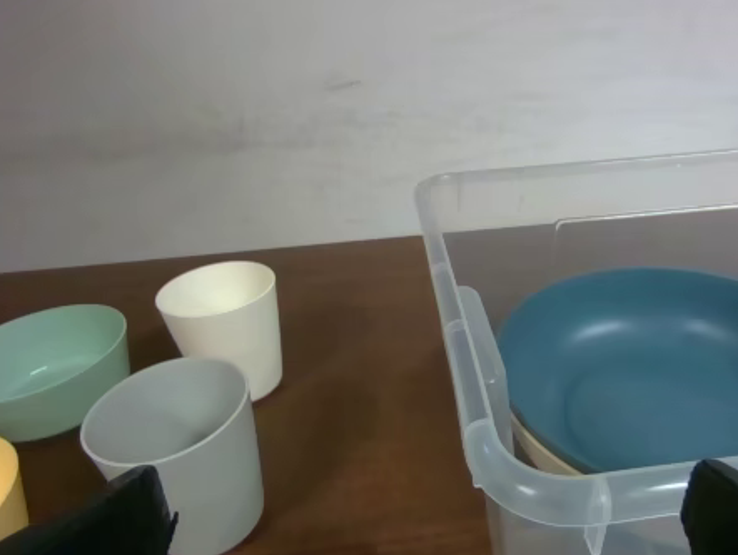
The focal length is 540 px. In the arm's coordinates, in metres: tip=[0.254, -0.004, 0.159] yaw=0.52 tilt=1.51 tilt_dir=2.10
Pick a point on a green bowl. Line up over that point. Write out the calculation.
Green bowl: pixel (27, 375)
Going straight down, the gripper lands: below the picture
Error right in the picture ≈ -0.324 m
Error up in the picture ≈ 0.265 m
Picture right, in the arm's axes = (cos(yaw), sin(yaw)) = (cos(0.52), sin(0.52)) = (0.868, 0.497)
Picture up, in the arm's axes = (-sin(yaw), cos(yaw)) = (-0.497, 0.868)
Move = error right * picture right + error up * picture up = -0.324 * (0.868, 0.497) + 0.265 * (-0.497, 0.868) = (-0.413, 0.069) m
New position = tip + move = (0.254, -0.004) + (-0.413, 0.069) = (-0.159, 0.065) m
Length of the move = sqrt((-0.413)^2 + 0.069^2) = 0.419 m
Lined up before the move (within 0.02 m)? 0.419 >= 0.02, so no
